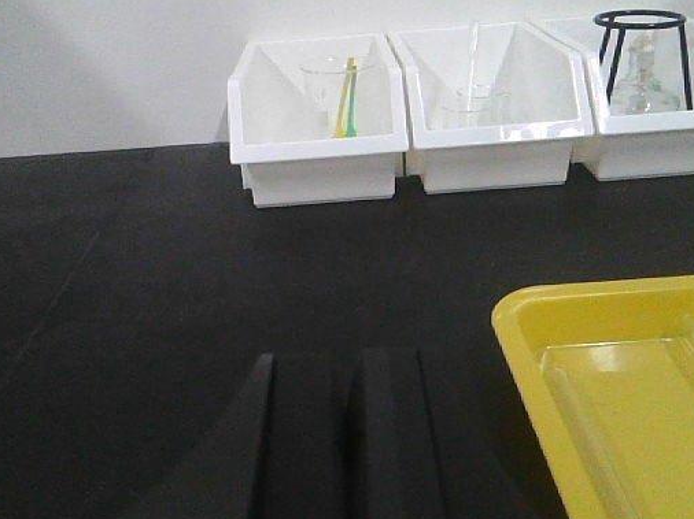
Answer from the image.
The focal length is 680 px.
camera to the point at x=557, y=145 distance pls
around 59cm
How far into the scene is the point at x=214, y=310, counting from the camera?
around 47cm
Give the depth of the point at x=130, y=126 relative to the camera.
around 79cm
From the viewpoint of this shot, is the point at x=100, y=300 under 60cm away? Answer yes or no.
yes
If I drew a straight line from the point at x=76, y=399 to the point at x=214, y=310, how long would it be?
around 11cm
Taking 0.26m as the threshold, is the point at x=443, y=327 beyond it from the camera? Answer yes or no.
yes
